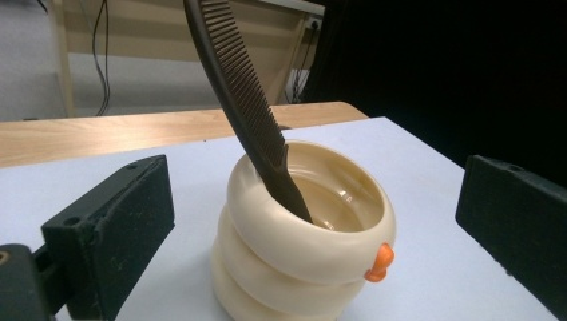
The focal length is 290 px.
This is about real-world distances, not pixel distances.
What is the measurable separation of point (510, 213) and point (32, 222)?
0.873ft

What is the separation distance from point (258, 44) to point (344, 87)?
57.1cm

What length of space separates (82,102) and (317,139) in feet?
4.79

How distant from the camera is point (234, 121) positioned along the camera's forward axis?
130 millimetres

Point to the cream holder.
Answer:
(301, 261)

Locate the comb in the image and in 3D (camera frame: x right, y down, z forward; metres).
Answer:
(242, 100), at (-0.018, -0.027, 0.135)

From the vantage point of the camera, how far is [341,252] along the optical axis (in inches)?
5.34

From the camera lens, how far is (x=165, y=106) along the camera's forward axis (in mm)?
1660

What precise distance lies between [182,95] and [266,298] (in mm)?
1850

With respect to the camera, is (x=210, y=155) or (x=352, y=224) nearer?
(x=352, y=224)

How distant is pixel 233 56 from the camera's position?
0.14 metres

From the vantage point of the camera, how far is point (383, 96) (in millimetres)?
1298

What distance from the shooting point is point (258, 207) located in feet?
0.47

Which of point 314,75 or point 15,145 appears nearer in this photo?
point 15,145

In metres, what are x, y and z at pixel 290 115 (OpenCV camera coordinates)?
(0.015, -0.077, 0.507)

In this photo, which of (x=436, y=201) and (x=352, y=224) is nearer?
(x=352, y=224)

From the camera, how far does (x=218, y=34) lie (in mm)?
127

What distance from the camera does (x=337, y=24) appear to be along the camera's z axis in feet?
4.47

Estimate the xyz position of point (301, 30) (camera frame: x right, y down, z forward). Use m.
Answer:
(0.116, -0.773, 1.720)
